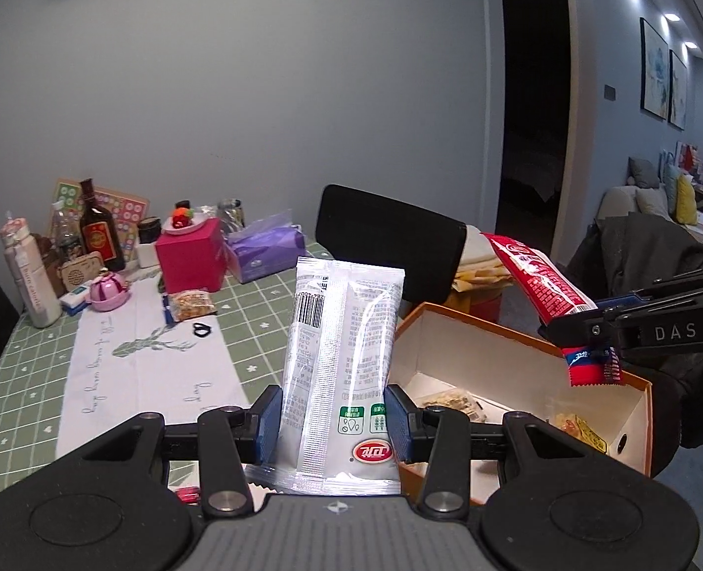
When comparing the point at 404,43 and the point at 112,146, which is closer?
the point at 112,146

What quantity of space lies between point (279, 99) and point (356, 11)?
36.6 cm

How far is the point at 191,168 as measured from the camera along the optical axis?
2.808 ft

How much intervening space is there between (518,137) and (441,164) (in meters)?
1.979

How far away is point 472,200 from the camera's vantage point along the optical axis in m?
1.373

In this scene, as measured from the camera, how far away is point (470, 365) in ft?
1.429

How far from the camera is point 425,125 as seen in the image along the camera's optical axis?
44.55 inches

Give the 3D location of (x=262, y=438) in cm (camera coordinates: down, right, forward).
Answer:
(4.7, -2.7, 10.5)

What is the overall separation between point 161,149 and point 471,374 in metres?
0.851

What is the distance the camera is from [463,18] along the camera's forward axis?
1003 mm

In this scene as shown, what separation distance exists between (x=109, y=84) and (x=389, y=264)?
2.641ft

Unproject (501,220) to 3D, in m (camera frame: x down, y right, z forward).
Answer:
(-0.551, 1.251, 2.892)

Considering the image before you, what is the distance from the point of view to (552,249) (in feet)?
7.247

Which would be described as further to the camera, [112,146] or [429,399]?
[112,146]

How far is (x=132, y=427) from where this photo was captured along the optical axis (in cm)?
8.1

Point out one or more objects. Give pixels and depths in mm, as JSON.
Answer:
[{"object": "white runner", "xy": [148, 362], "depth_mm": 520}, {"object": "silver snack pack", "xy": [345, 362], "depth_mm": 160}, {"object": "counter", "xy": [29, 372], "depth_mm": 479}, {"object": "orange box", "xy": [508, 367], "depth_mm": 400}]

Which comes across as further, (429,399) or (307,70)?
(307,70)

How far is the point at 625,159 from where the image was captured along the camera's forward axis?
1.978 meters
